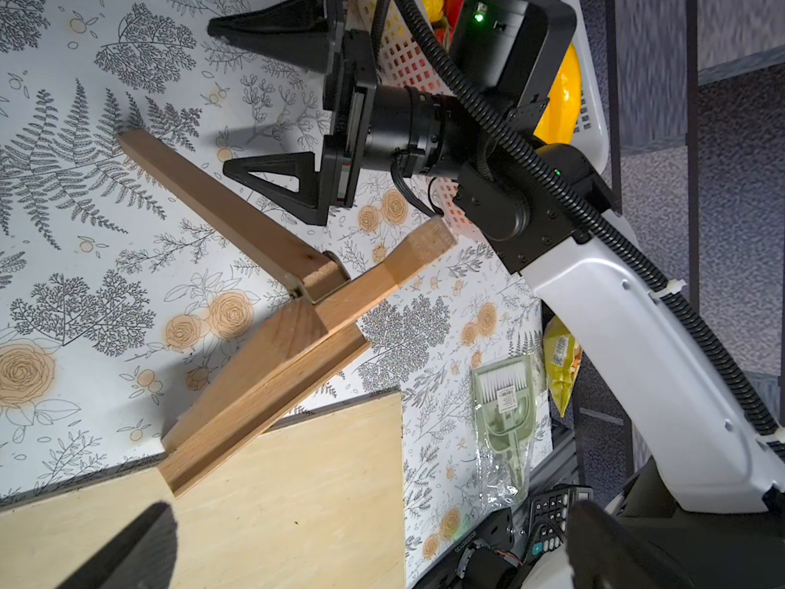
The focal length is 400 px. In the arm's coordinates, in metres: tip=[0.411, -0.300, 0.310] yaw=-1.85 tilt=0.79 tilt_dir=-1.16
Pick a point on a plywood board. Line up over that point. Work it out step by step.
Plywood board: pixel (291, 524)
Spot straight below the gripper: (146, 358)
Gap right in the image ≈ 0.127 m
Gap up in the image ≈ -0.166 m
Image right, in the arm's axes = (cos(yaw), sin(yaw)) = (cos(-1.85), sin(-1.85)) = (-0.276, -0.961)
Image up, in the arm's axes = (-sin(yaw), cos(yaw)) = (0.961, -0.276)
Move = gap right × image right + gap up × image up = 0.127 × (-0.276, -0.961) + (-0.166) × (0.961, -0.276) = (-0.195, -0.076) m
Target = tip + move = (0.411, -0.300) + (-0.195, -0.076) = (0.216, -0.376) m
Distance to move = √((-0.195)² + (-0.076)²) = 0.209 m
Lined up already (within 0.02 m)? 0.209 ≥ 0.02, so no
